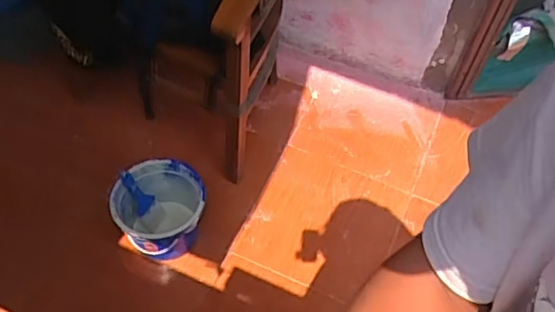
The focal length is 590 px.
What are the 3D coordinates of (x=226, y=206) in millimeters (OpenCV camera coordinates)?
(-156, 154, 1809)

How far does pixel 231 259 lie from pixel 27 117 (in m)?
0.905

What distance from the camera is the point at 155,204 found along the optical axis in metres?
1.695

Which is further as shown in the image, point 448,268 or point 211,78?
point 211,78

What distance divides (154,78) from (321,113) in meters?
0.630

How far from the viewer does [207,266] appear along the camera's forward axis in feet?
5.406

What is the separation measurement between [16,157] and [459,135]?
146.7 cm

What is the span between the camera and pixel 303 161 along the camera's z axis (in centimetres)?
189.0

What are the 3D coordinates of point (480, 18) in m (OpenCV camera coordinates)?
(0.583, -0.395, 1.702)

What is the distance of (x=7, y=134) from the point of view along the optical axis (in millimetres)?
2032

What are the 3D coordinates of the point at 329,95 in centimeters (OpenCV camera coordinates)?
(18.0, -21.2, 206.5)

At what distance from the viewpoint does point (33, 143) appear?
198.2cm

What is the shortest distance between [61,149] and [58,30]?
442mm

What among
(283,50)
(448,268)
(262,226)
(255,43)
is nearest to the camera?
(448,268)

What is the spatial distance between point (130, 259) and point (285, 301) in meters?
0.466

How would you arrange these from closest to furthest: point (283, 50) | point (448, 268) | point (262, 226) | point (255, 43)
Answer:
point (448, 268) < point (255, 43) < point (262, 226) < point (283, 50)

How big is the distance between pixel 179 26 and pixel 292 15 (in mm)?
765

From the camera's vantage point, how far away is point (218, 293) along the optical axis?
1620 mm

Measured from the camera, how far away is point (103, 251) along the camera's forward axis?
173.7 centimetres

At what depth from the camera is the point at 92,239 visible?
1764 mm

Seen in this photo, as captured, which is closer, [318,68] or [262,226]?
[262,226]

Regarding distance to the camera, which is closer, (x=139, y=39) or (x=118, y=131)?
(x=139, y=39)

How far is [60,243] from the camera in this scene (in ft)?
5.902
